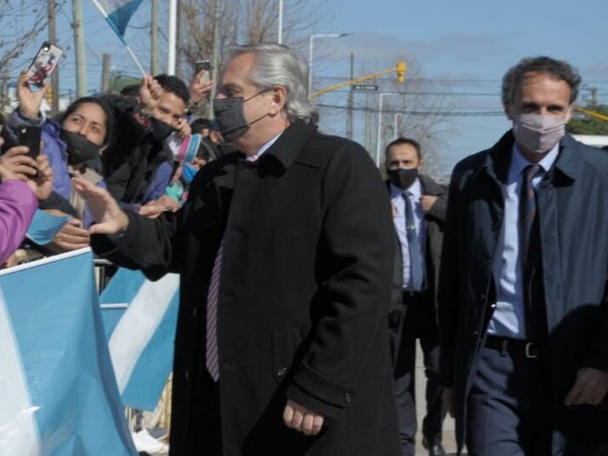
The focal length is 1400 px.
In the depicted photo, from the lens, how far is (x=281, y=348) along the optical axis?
409 centimetres

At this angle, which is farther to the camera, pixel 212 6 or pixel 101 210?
pixel 212 6

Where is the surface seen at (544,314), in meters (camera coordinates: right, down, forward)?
(0.81, 0.29, 4.74)

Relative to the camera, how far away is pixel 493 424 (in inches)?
188

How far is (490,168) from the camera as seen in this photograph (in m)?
4.98

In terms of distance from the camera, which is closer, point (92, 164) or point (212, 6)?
point (92, 164)

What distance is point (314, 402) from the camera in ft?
12.9

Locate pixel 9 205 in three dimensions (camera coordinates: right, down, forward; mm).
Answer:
(-946, -71, 4500)

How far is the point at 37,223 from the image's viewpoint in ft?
15.8

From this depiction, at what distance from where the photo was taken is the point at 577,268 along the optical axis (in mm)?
4798

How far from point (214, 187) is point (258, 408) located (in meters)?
0.73

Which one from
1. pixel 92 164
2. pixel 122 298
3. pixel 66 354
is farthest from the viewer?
pixel 92 164

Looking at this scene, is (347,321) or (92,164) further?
(92,164)

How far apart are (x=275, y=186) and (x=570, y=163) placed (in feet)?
3.98

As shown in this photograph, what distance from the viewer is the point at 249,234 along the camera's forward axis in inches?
164

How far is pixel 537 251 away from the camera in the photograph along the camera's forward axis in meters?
4.80

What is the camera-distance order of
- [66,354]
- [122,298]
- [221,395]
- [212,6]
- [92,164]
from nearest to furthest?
[66,354], [221,395], [122,298], [92,164], [212,6]

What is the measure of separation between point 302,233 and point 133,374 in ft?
8.90

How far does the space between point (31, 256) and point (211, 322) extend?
9.71ft

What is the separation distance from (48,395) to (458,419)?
192 centimetres

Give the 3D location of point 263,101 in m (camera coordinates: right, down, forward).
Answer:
(-0.12, -0.39, 4.29)

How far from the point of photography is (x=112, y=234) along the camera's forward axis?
14.6 feet

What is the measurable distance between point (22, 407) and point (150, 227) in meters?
1.29
